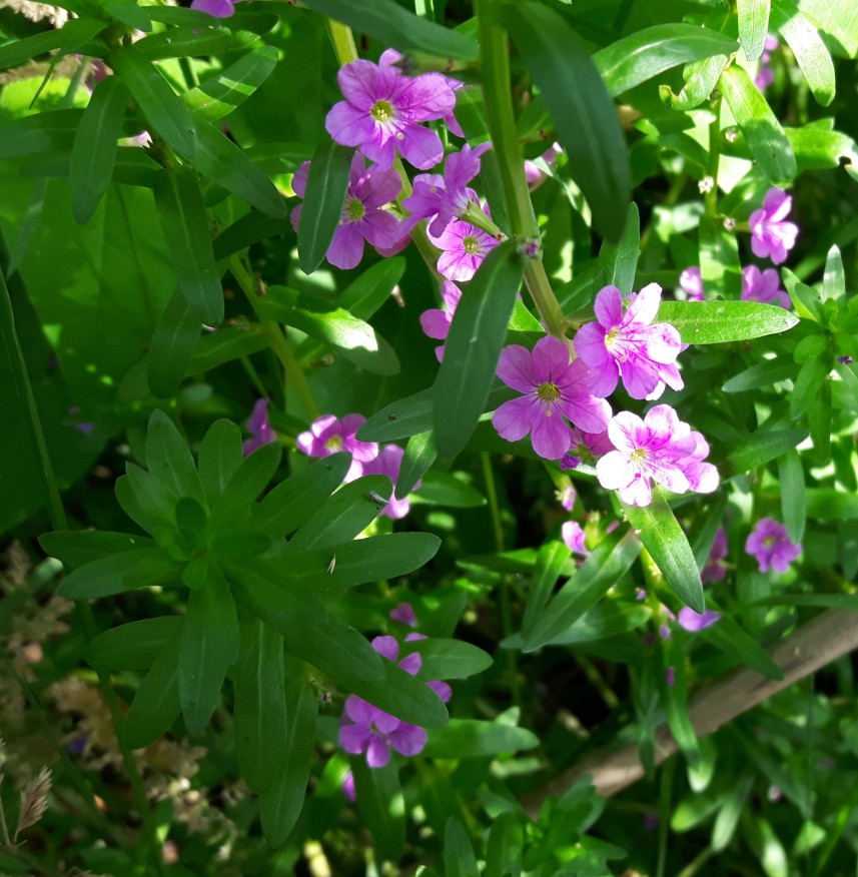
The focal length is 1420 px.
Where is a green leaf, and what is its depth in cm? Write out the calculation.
Location: (474, 348)
Edge pixels: (442, 459), (508, 240)
Apparent size = sqrt((508 - 442)**2 + (459 - 240)**2) = 229 px
Actual size ~ 2.4 cm
Distance = focal length * actual size / apparent size = 1420 * 2.4 / 229 = 14.9 cm
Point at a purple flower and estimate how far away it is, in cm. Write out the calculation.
Location: (389, 112)
Edge pixels: (343, 96), (440, 139)
Apparent size = sqrt((440 - 343)**2 + (139 - 96)**2) = 106 px
Actual size ~ 1.2 cm
Distance = focal length * actual size / apparent size = 1420 * 1.2 / 106 = 16.1 cm
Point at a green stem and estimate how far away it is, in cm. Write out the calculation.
Location: (277, 341)
Edge pixels: (231, 257), (317, 415)
Apparent size = sqrt((317 - 231)**2 + (415 - 257)**2) = 180 px
Actual size ~ 2.6 cm
Distance = focal length * actual size / apparent size = 1420 * 2.6 / 180 = 20.5 cm
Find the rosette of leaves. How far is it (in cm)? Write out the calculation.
Location: (245, 600)
Edge pixels: (149, 419), (299, 810)
Apparent size = sqrt((299 - 149)**2 + (810 - 419)**2) = 419 px
Actual size ~ 5.2 cm
Distance = focal length * actual size / apparent size = 1420 * 5.2 / 419 = 17.6 cm
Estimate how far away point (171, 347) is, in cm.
18.8
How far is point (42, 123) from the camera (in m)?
0.17
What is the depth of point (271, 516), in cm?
17.8
